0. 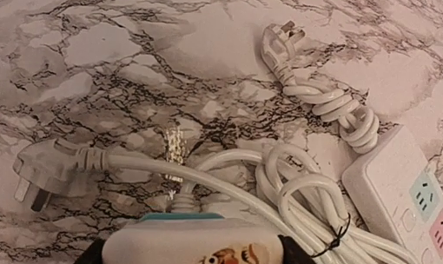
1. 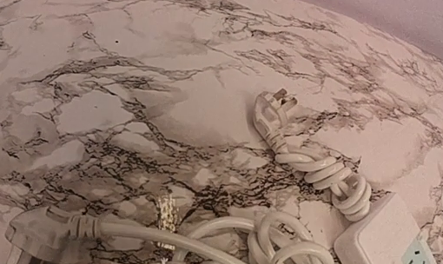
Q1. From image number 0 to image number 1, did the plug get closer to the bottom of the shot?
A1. Yes.

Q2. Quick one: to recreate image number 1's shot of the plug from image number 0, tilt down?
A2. No.

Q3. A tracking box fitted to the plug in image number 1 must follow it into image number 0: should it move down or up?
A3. Up.

